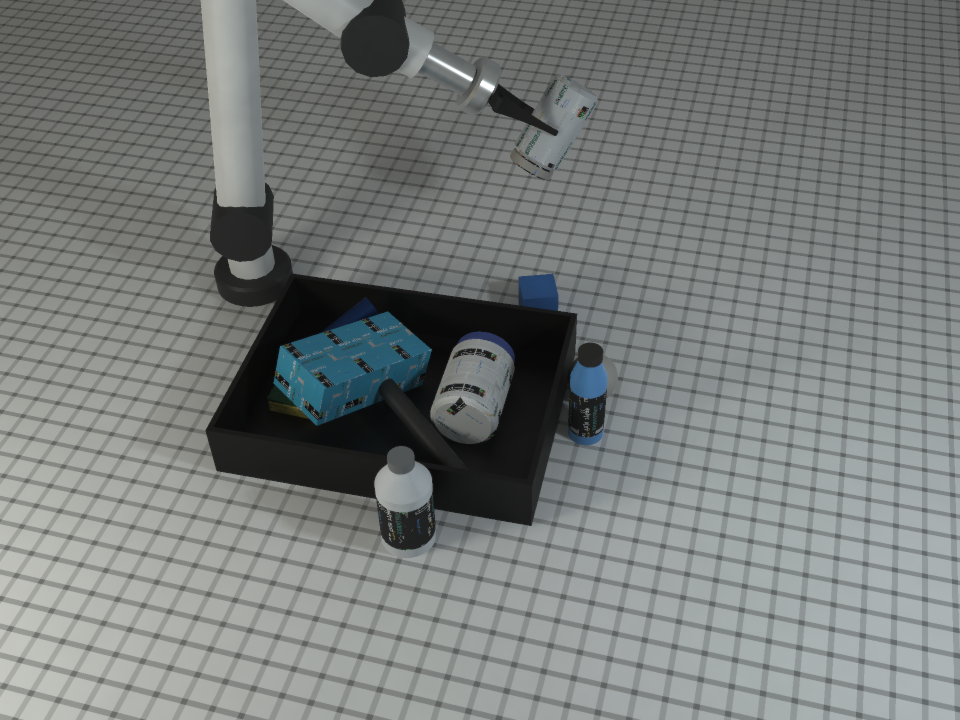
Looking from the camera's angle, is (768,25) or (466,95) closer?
(466,95)

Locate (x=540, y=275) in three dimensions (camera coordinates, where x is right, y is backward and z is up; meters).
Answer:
(0.085, -1.616, 0.119)

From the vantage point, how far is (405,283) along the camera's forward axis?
168.6 cm

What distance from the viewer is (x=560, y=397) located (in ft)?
4.811

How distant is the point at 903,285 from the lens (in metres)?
1.659

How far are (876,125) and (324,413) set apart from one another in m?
1.126

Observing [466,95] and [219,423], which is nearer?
[219,423]

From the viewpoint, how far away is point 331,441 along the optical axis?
4.792ft

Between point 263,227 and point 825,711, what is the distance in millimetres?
930

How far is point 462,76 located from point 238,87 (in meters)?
0.284

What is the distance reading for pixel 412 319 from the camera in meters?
1.586

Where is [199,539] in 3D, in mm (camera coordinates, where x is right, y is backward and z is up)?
(-331, -1357, -212)

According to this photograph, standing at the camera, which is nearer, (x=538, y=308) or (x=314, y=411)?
(x=314, y=411)

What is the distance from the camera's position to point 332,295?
62.61 inches

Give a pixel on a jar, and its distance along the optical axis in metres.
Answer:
[473,388], 1.406 metres

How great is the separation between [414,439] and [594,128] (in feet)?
2.511

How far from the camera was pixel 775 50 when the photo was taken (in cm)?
214.7

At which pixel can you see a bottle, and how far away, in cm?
[405,504], 126.4 cm

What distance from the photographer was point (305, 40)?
2.211 m
